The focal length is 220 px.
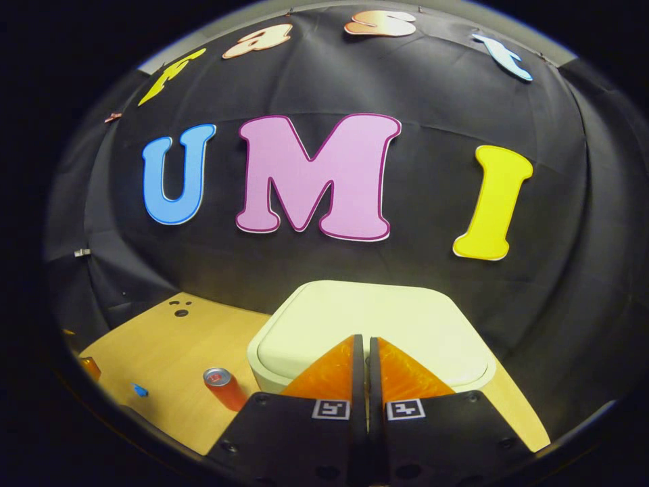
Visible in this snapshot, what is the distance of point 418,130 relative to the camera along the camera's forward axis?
34.7 centimetres

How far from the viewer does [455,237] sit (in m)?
0.41

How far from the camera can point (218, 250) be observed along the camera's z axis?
1.819 ft

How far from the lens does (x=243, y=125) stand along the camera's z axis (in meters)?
0.41

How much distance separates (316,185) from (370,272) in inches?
9.78

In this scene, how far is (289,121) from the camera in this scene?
39.0 centimetres

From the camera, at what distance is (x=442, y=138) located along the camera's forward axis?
341mm

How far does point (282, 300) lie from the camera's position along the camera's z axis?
0.60 meters

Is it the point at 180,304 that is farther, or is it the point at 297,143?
the point at 180,304

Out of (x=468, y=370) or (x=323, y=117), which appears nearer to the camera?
(x=468, y=370)

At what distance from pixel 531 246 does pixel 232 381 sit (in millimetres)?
737

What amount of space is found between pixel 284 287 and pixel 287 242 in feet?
0.50

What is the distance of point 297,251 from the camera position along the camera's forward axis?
500mm

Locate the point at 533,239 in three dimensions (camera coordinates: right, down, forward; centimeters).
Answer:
(51.1, -1.7, 35.4)

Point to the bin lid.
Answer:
[370,318]

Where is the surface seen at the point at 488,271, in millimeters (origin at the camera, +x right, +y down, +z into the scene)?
(393, 76, 417)

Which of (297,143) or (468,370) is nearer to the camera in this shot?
(468,370)
